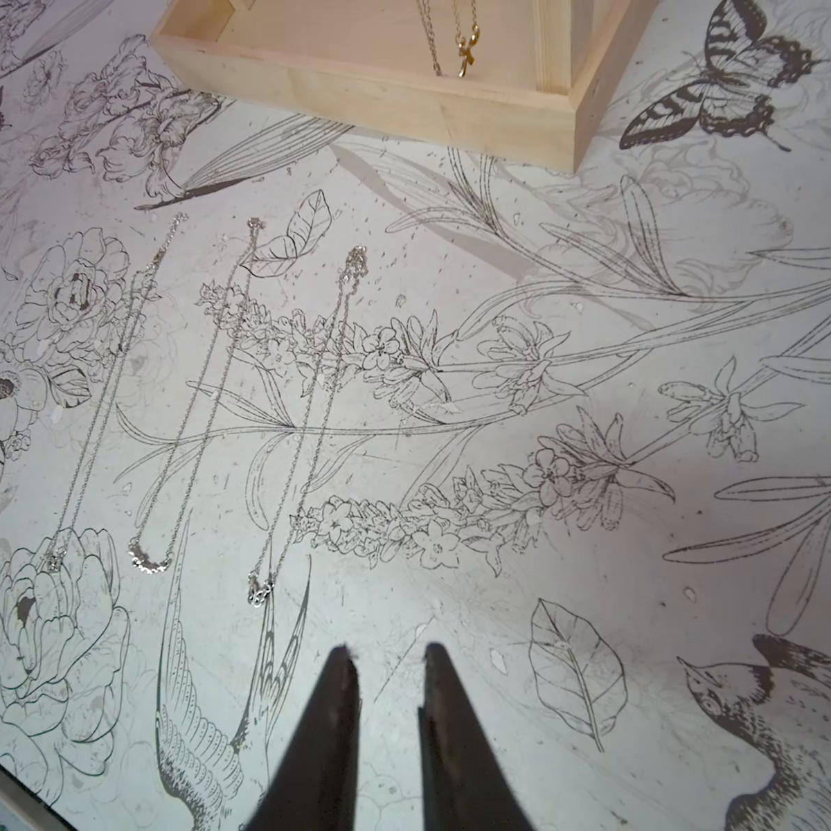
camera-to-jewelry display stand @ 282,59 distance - 27.3 centimeters.
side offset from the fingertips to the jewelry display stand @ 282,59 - 6.2 centimeters to the left.
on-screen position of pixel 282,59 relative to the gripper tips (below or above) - Above.
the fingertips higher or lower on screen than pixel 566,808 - Higher.
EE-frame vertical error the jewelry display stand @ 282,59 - 13.6 centimeters up.
